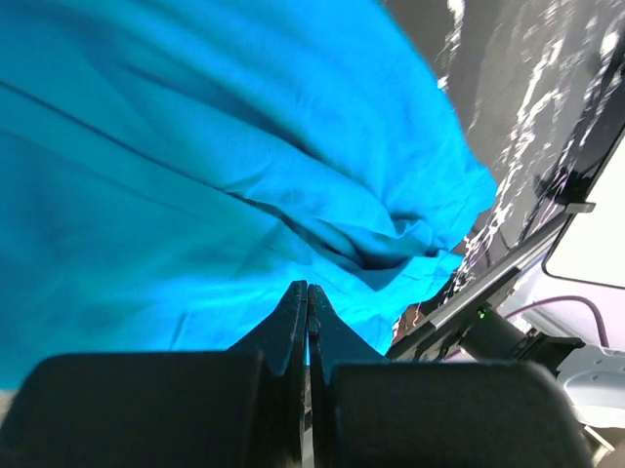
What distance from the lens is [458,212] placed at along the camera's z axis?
25.6cm

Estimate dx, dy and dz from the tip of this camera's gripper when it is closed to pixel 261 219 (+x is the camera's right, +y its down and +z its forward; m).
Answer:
(-0.019, -0.026, 0.001)

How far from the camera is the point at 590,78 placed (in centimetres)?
29.9

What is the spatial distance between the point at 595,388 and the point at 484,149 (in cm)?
24.3

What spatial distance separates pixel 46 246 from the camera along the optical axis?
10.6 centimetres

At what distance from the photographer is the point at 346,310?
0.762 feet

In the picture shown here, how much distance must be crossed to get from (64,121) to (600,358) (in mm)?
446

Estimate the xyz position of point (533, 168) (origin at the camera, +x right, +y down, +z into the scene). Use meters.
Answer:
(0.196, -0.062, 0.337)

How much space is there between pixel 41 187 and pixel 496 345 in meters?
0.46

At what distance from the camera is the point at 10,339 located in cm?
11.0

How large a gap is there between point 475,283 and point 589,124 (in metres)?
0.19

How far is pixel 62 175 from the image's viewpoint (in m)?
0.10

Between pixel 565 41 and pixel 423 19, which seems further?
pixel 565 41

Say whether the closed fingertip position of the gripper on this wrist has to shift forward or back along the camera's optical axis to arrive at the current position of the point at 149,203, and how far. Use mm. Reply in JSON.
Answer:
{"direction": "back", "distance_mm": 30}

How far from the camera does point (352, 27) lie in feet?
0.42

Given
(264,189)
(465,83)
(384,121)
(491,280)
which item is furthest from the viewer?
(491,280)

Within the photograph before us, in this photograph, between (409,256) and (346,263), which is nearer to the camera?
(346,263)

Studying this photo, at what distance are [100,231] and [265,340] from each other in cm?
6.5

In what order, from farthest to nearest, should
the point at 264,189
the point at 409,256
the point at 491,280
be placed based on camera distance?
1. the point at 491,280
2. the point at 409,256
3. the point at 264,189

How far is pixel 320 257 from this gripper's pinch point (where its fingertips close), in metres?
0.04

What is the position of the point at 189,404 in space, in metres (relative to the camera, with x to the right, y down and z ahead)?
(-0.010, 0.014, 0.031)

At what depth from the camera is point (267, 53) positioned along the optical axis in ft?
0.39

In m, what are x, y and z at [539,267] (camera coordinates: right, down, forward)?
(0.337, 0.045, 0.565)

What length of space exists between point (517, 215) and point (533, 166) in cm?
6.8

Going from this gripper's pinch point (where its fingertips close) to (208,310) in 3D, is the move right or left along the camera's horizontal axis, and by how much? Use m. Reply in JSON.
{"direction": "left", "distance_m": 0.043}

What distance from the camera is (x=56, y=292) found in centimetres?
11.3

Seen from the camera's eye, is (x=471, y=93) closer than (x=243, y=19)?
No
